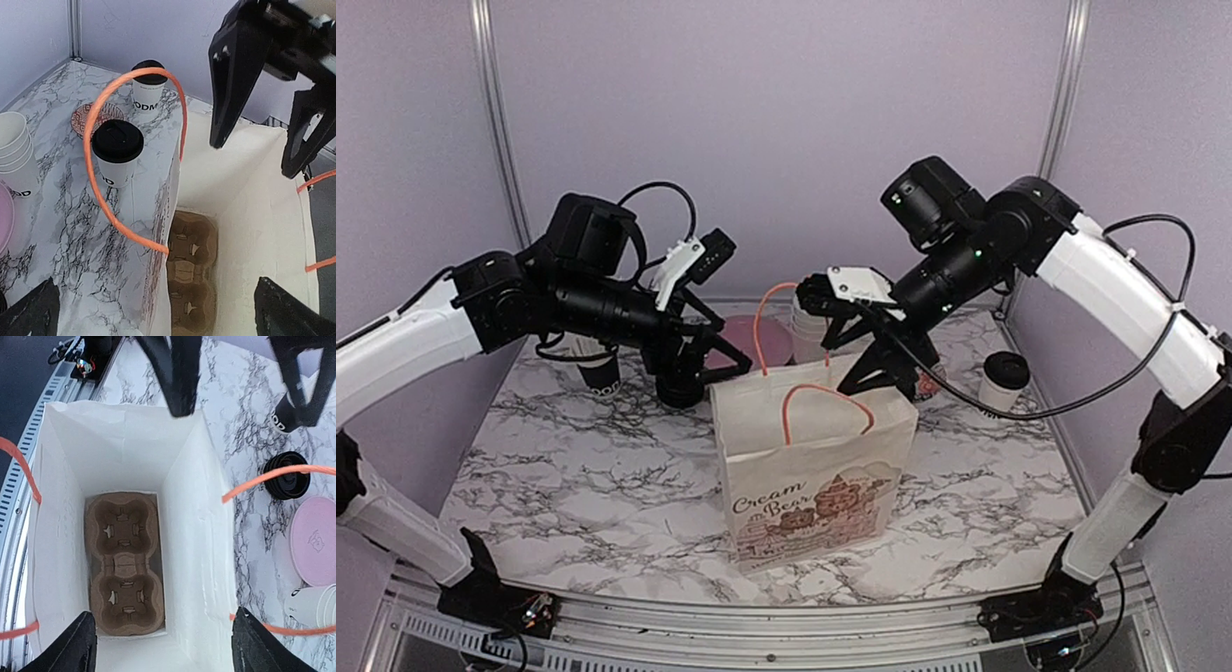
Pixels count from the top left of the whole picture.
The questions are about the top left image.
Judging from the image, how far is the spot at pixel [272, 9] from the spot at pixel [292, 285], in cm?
20.2
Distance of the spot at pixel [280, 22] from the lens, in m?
0.112
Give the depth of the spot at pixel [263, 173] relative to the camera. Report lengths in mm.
269
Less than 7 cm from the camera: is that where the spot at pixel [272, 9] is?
no
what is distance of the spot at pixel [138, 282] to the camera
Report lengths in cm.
36.5
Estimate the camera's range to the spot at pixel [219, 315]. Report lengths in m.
0.302
